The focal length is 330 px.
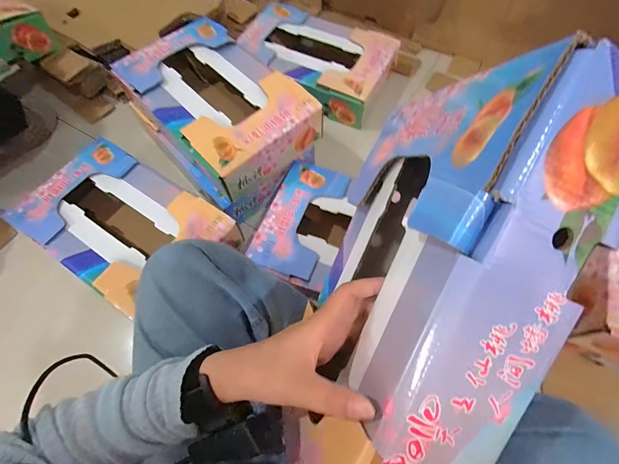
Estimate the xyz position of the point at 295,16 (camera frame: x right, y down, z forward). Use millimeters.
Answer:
(-38, -597, 925)

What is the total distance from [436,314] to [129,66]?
78.6cm

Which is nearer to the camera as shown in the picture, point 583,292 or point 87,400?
point 87,400

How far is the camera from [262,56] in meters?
0.846

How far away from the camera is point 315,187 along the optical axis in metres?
0.673

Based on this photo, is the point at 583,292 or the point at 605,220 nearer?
the point at 605,220

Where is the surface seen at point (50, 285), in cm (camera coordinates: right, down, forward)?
(-54.5, 11.3, 69.2)

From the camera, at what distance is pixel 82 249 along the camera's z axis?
0.643 m

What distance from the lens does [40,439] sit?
0.259m

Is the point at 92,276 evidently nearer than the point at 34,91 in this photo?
Yes

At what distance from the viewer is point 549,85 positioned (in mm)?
176

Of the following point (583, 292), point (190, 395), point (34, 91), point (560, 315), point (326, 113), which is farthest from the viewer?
point (34, 91)

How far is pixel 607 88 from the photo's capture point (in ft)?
0.575

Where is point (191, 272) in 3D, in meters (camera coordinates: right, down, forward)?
(-0.142, 0.049, 0.395)

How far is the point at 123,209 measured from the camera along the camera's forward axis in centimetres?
75.8

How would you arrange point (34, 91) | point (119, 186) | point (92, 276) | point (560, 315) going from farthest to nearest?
point (34, 91)
point (119, 186)
point (92, 276)
point (560, 315)

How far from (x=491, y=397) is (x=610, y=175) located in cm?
15.2

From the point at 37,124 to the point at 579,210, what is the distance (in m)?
1.073

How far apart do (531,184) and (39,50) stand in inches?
44.16

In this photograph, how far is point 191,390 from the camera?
26.3 cm

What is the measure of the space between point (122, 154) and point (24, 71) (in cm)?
62.3

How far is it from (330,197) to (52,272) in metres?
0.603

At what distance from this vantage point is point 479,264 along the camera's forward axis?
192mm
